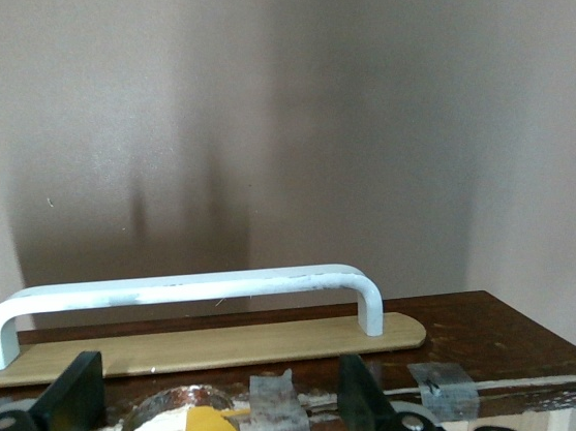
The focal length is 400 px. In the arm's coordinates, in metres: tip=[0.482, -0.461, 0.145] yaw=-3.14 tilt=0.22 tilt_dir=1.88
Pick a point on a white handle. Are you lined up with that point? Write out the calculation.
White handle: at (0, 343)
Spot straight below the gripper: (223, 364)
Gap right in the picture ≈ -0.088 m
Gap up in the picture ≈ 0.013 m
Picture right, in the arm's axes = (cos(yaw), sin(yaw)) = (cos(-3.14), sin(-3.14)) = (-1.000, -0.002)
Picture up, in the arm's axes = (-sin(yaw), cos(yaw)) = (0.002, -1.000)
Move = gap right × picture right + gap up × picture up = -0.088 × (-1.000, -0.002) + 0.013 × (0.002, -1.000) = (0.088, -0.013) m
New position = tip + move = (0.482, -0.461) + (0.088, -0.013) = (0.570, -0.474) m
Length of the move = √(0.088² + (-0.013)²) = 0.089 m
Lined up (within 0.02 m)? 0.089 ≥ 0.02, so no
